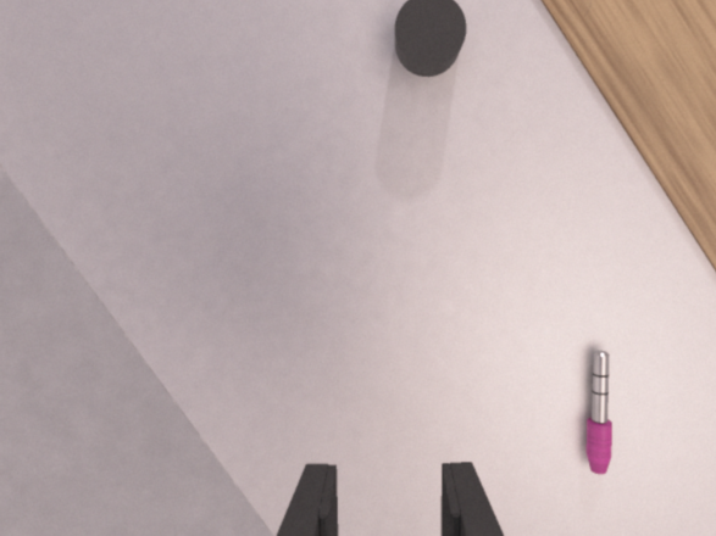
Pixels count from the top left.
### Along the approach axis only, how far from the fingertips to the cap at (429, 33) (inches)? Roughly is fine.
4 in

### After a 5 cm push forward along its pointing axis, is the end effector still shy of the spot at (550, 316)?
yes

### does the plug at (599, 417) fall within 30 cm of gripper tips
yes

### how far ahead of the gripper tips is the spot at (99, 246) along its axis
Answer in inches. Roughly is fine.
5 in

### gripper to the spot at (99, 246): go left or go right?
left

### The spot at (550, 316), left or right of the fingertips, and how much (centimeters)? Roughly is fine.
right 7 cm

